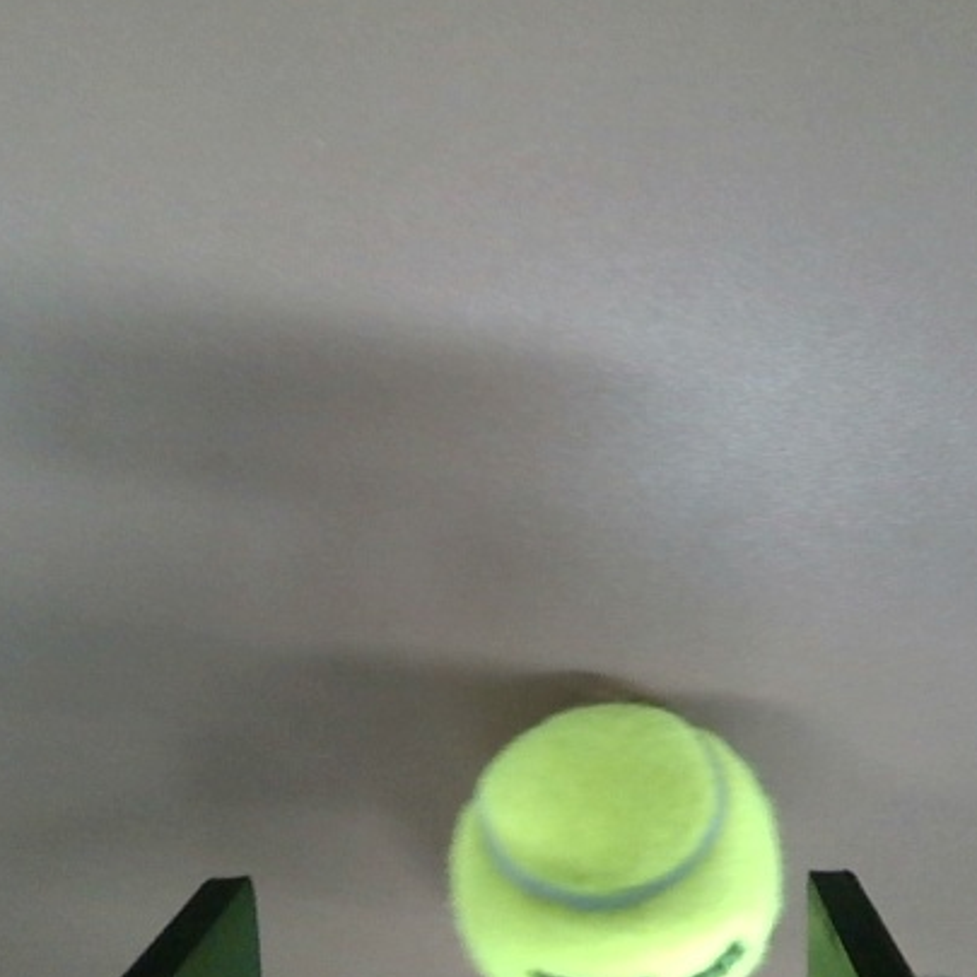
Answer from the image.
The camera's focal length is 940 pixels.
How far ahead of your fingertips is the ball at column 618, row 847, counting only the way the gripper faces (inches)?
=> 0.3 in
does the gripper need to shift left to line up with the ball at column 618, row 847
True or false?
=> false
